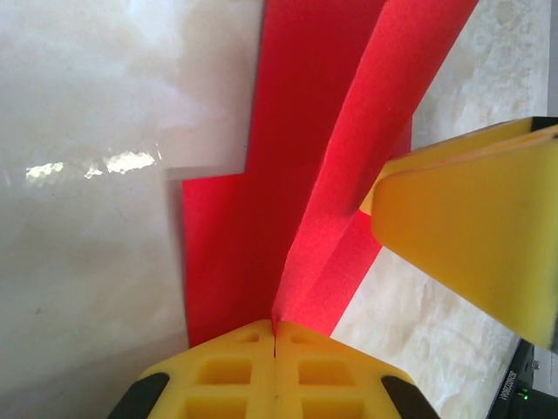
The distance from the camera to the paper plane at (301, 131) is 88 mm.
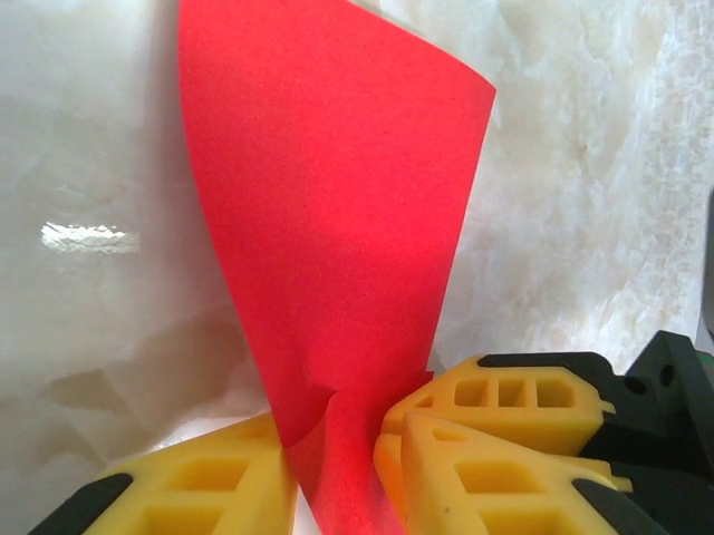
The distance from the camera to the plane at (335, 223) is 116 mm.
